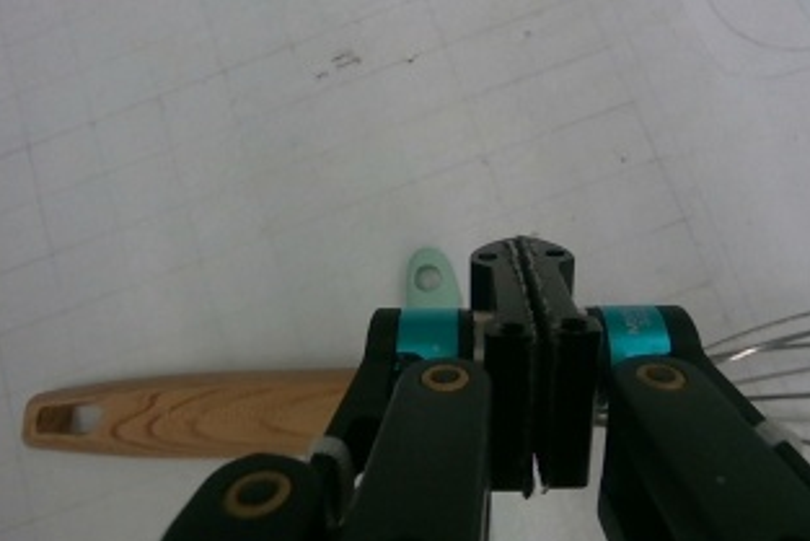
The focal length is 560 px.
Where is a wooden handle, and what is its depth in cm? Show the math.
Location: (216, 415)
Edges: (187, 376), (190, 456)
Apparent span = sqrt((190 - 187)^2 + (456 - 376)^2) = 80 px
Real span: about 2.2 cm
Depth = focal length * real span / apparent span = 560 * 2.2 / 80 = 15.4 cm
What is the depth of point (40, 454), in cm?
16.9
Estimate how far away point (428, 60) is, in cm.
17.7
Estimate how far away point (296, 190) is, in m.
0.175
